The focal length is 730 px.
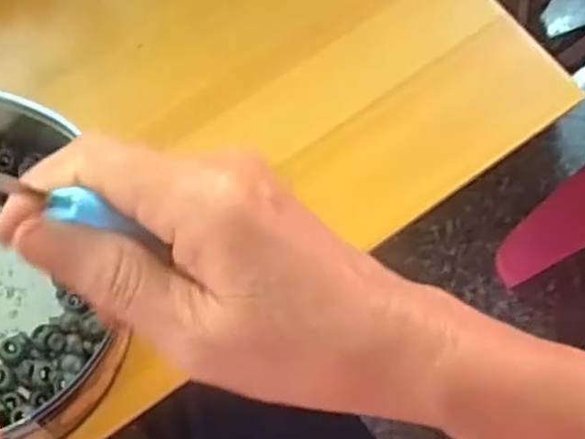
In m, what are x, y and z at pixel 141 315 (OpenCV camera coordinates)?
(-0.045, 0.029, 0.216)

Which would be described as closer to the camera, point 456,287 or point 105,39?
point 105,39

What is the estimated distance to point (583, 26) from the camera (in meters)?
1.258

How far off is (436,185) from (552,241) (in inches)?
21.85

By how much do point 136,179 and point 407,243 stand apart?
2.787 ft

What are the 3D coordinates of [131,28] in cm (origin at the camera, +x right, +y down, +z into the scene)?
(-10.4, -12.1, 47.5)

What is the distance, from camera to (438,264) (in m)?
1.034

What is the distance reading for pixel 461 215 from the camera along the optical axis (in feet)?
3.496

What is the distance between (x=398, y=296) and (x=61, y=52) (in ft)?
1.047

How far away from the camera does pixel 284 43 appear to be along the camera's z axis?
482mm

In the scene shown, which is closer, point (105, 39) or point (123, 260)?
point (123, 260)

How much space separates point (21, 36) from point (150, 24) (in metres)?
0.083

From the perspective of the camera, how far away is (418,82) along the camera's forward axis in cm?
49.0

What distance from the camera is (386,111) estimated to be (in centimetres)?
48.1

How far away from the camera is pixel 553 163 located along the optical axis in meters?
1.127

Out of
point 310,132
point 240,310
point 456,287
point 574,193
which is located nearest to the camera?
point 240,310

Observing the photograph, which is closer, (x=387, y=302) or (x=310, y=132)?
(x=387, y=302)

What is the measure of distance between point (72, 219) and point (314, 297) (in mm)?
75

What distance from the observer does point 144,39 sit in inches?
18.64

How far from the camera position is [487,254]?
1033 mm

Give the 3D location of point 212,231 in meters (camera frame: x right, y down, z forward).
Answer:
(-0.023, 0.004, 0.211)

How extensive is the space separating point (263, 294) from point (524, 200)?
924 millimetres

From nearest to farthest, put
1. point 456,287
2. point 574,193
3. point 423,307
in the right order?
1. point 423,307
2. point 574,193
3. point 456,287
